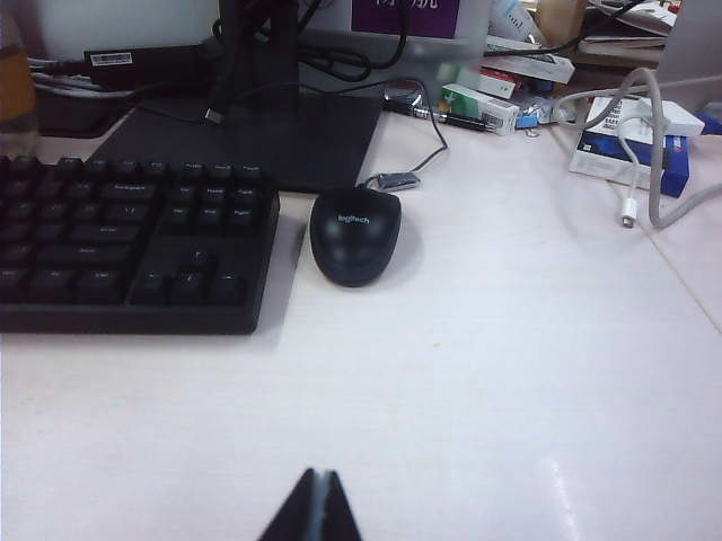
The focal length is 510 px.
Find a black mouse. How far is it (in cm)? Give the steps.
Location: (353, 233)
Edge pixels: (309, 227), (395, 244)
Apparent size = √((395 − 309)² + (244 − 227)²) = 88 px
Actual size ≈ 5.8 cm
Distance from the camera = focal length × actual size ÷ apparent size = 510 × 5.8 ÷ 88 = 33.6 cm
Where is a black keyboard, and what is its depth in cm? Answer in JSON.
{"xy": [125, 242], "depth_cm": 29.7}
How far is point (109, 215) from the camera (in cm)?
31.3
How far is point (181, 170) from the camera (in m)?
0.353
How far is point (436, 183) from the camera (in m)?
0.453
